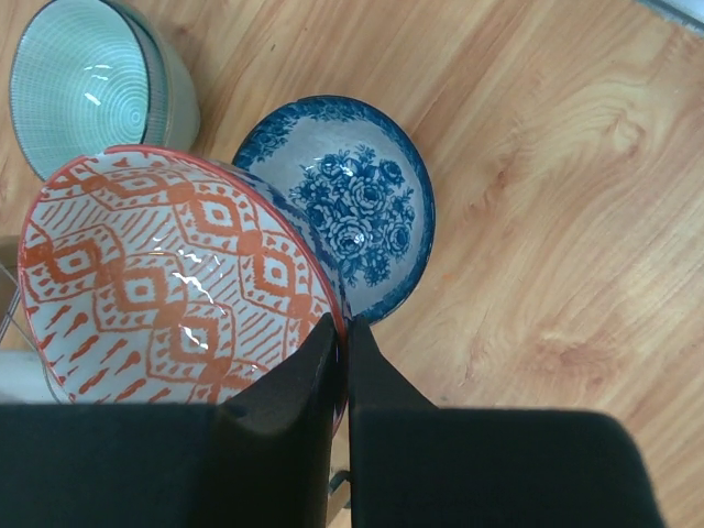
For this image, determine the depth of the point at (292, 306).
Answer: 17.1 cm.
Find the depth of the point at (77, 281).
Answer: 16.6 cm.
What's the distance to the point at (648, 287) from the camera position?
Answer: 23.1 cm.
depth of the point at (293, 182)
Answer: 28.0 cm.
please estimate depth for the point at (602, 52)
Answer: 22.8 cm.
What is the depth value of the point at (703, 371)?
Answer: 22.5 cm.
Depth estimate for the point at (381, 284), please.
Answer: 26.1 cm.
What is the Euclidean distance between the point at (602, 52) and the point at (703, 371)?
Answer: 16.4 cm.
